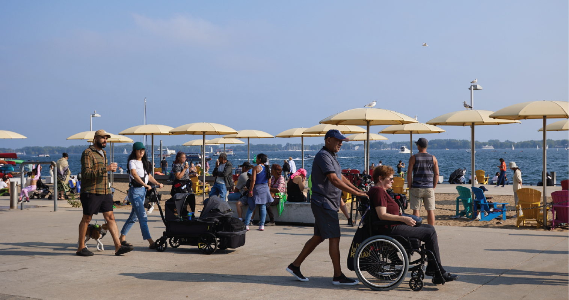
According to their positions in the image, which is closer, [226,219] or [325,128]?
[226,219]

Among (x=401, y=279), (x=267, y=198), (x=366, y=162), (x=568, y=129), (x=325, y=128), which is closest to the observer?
(x=401, y=279)

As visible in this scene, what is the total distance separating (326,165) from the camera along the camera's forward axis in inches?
201

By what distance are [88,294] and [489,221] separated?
9.11 meters

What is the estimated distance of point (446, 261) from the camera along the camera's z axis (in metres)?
6.32

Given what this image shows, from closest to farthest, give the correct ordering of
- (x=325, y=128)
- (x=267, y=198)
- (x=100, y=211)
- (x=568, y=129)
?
(x=100, y=211) < (x=267, y=198) < (x=568, y=129) < (x=325, y=128)

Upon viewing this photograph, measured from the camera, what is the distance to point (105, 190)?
22.1 feet

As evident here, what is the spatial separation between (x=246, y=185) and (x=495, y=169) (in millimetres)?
61900

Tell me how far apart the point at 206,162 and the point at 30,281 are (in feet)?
91.7

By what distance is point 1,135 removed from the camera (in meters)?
19.1

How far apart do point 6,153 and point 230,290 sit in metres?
26.2

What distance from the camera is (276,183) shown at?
1034cm

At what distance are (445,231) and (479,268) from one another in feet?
11.0

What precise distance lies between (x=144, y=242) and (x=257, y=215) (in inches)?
123

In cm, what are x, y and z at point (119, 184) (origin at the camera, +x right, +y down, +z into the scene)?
(-850, 178, 2428)

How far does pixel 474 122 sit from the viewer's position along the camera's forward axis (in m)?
11.7

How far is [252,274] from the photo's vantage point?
5668mm

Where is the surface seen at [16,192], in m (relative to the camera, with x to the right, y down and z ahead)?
(-7.68, 1.22, 13.47)

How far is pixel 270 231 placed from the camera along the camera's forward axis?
9242mm

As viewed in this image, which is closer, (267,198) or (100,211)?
(100,211)

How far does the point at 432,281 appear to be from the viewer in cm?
502

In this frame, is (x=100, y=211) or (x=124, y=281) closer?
(x=124, y=281)

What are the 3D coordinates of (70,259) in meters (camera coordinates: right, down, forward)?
(-2.98, 1.53, 6.54)
